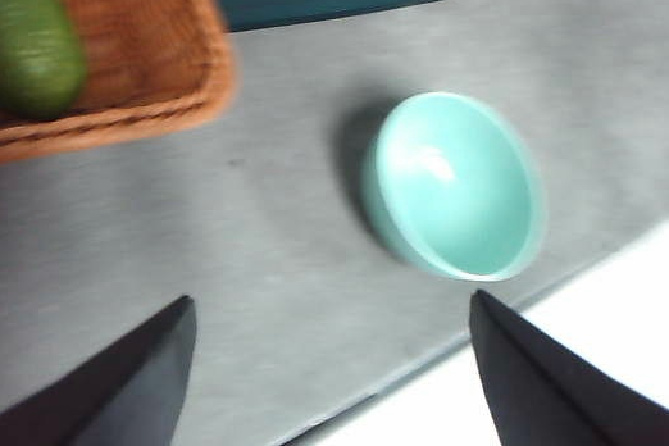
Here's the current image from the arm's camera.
Query: Please report the distance between the fingertips and the avocado. In centimetres, please. Digits only.
Result: 21
